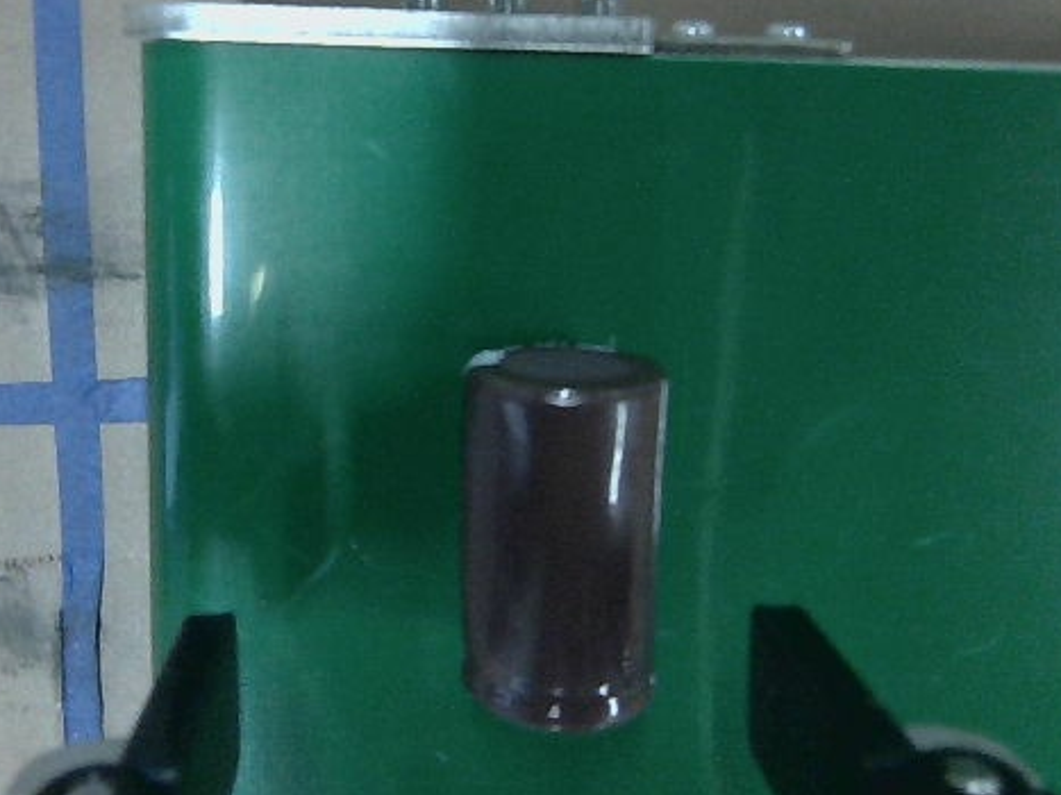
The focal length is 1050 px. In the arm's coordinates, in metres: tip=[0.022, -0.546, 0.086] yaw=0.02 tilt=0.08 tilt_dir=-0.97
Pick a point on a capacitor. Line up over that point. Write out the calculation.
Capacitor: pixel (564, 539)
Spot straight below the gripper: (478, 616)
Error right in the picture ~ 0.012 m
Error up in the picture ~ 0.015 m
Picture right, in the arm's axes = (cos(yaw), sin(yaw)) = (cos(0.02), sin(0.02)) = (1.000, 0.020)
Picture up, in the arm's axes = (-sin(yaw), cos(yaw)) = (-0.020, 1.000)
Move = error right * picture right + error up * picture up = 0.012 * (1.000, 0.020) + 0.015 * (-0.020, 1.000) = (0.012, 0.015) m
Goal = tip + move = (0.022, -0.546) + (0.012, 0.015) = (0.034, -0.531) m
Length of the move = sqrt(0.012**2 + 0.015**2) = 0.019 m
Lined up to begin with (within 0.02 m)? 0.019 < 0.02, so yes
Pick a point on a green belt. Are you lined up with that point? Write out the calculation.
Green belt: pixel (898, 319)
Spot straight below the gripper: (478, 616)
Error right in the picture ~ 0.072 m
Error up in the picture ~ 0.046 m
Picture right, in the arm's axes = (cos(yaw), sin(yaw)) = (cos(0.02), sin(0.02)) = (1.000, 0.020)
Picture up, in the arm's axes = (-sin(yaw), cos(yaw)) = (-0.020, 1.000)
Move = error right * picture right + error up * picture up = 0.072 * (1.000, 0.020) + 0.046 * (-0.020, 1.000) = (0.071, 0.047) m
Goal = tip + move = (0.022, -0.546) + (0.071, 0.047) = (0.093, -0.499) m
Length of the move = sqrt(0.071**2 + 0.047**2) = 0.085 m
Lined up (within 0.02 m)? 0.085 >= 0.02, so no
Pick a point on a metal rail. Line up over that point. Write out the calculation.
Metal rail: pixel (421, 21)
Spot straight below the gripper: (478, 616)
Error right in the picture ~ -0.008 m
Error up in the picture ~ 0.095 m
Picture right, in the arm's axes = (cos(yaw), sin(yaw)) = (cos(0.02), sin(0.02)) = (1.000, 0.020)
Picture up, in the arm's axes = (-sin(yaw), cos(yaw)) = (-0.020, 1.000)
Move = error right * picture right + error up * picture up = -0.008 * (1.000, 0.020) + 0.095 * (-0.020, 1.000) = (-0.010, 0.095) m
Goal = tip + move = (0.022, -0.546) + (-0.010, 0.095) = (0.012, -0.451) m
Length of the move = sqrt((-0.010)**2 + 0.095**2) = 0.096 m
Lined up to begin with (within 0.02 m)? 0.096 >= 0.02, so no
